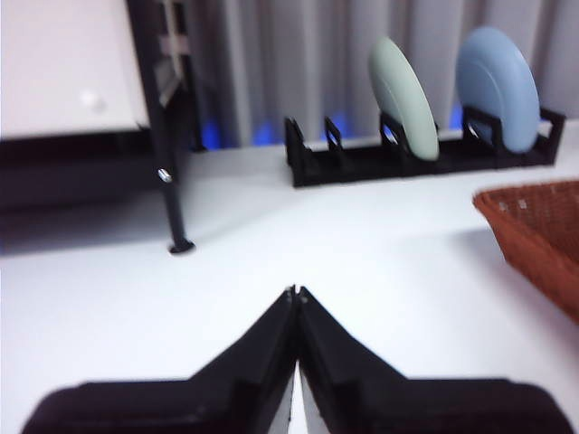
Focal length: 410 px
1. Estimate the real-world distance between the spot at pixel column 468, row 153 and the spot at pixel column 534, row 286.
Roughly 31.3 centimetres.
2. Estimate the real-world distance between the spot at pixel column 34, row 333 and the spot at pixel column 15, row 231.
Roughly 22.5 centimetres.
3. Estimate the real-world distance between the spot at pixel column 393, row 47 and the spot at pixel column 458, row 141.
Roughly 23.0 centimetres.
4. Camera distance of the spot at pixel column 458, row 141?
I'd say 69.4 centimetres.
